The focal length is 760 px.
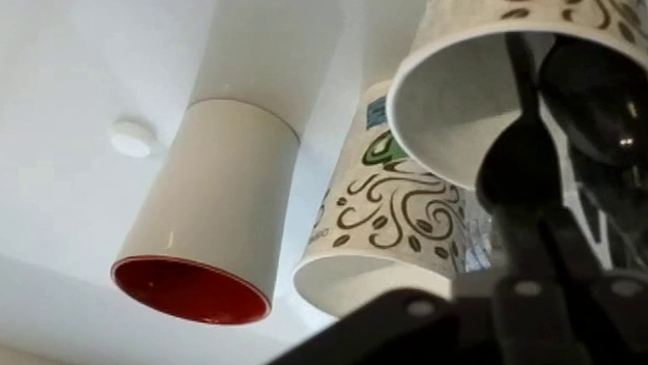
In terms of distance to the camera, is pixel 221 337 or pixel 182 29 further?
pixel 221 337

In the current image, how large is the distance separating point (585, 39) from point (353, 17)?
19.0 cm

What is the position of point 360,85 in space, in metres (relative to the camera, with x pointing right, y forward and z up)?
(0.020, 0.407, 0.052)

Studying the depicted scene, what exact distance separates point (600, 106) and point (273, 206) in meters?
0.26

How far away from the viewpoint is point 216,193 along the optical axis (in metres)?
0.40

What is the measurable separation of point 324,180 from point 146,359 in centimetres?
51.6

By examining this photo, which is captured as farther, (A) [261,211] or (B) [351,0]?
(A) [261,211]

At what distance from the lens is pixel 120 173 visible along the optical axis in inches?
21.44

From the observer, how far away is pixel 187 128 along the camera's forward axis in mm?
436

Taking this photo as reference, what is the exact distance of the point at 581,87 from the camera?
0.617ft

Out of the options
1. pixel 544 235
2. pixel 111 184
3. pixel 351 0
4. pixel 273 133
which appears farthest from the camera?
pixel 111 184

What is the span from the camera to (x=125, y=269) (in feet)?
1.36

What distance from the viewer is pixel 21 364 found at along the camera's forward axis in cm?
95.9

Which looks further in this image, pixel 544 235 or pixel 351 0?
pixel 351 0

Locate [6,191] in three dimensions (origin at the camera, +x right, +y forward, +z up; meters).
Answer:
(-0.240, 0.604, -0.007)

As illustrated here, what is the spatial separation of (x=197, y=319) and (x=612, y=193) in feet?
1.00

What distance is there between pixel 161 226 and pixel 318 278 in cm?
8.6

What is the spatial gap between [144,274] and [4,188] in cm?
23.0

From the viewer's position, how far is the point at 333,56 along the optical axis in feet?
1.29

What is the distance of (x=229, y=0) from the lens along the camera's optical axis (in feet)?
1.23

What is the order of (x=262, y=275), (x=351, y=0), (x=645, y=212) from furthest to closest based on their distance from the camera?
(x=262, y=275), (x=351, y=0), (x=645, y=212)

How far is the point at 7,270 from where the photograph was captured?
2.454 feet

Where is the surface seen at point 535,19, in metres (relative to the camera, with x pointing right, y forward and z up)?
(0.052, 0.184, 0.040)
